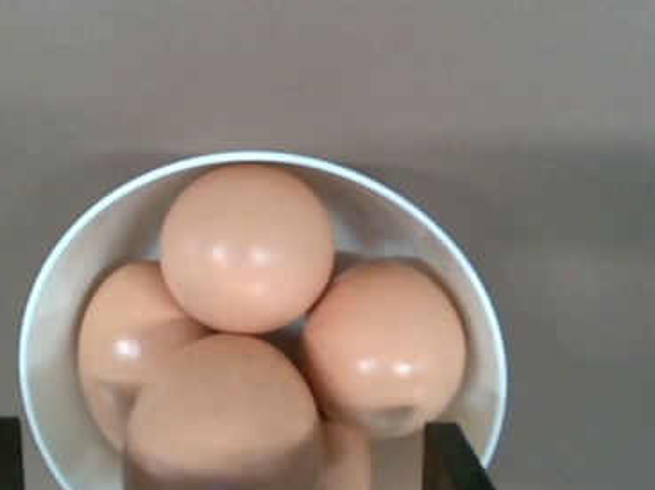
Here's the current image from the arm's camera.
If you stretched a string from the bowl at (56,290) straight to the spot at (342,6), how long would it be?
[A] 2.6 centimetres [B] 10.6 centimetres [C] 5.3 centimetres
B
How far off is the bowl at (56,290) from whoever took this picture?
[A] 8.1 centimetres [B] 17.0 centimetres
B
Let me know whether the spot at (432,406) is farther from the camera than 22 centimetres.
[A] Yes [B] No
B
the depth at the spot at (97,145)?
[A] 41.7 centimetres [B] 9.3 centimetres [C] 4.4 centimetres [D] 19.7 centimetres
D
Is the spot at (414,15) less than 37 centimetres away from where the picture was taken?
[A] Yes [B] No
A
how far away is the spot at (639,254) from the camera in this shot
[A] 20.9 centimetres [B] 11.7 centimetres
A
